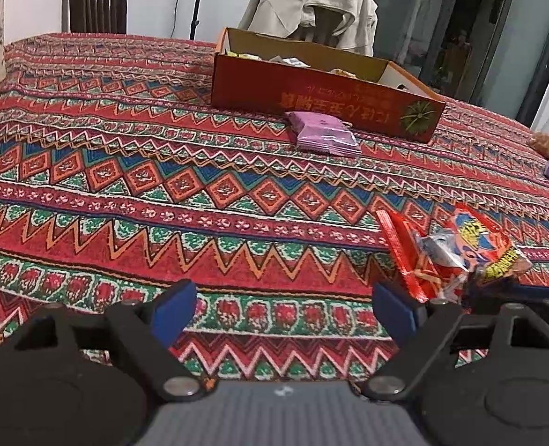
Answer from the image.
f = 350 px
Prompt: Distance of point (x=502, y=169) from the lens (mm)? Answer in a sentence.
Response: Point (x=502, y=169) sits 476 millimetres from the camera.

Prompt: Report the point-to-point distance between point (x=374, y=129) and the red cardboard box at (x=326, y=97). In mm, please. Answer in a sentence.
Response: The Euclidean distance from point (x=374, y=129) to the red cardboard box at (x=326, y=97) measures 85 millimetres.

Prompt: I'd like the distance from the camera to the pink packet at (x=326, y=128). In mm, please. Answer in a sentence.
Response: The pink packet at (x=326, y=128) lies at roughly 376 millimetres from the camera.

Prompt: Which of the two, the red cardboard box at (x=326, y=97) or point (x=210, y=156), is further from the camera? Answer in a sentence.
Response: As for the red cardboard box at (x=326, y=97) and point (x=210, y=156), the farther away is the red cardboard box at (x=326, y=97).

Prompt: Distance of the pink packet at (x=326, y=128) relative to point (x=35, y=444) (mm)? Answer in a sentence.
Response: From point (x=35, y=444) to the pink packet at (x=326, y=128) it is 379 millimetres.

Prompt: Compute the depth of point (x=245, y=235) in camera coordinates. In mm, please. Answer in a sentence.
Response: Measured from the camera, point (x=245, y=235) is 248 millimetres away.

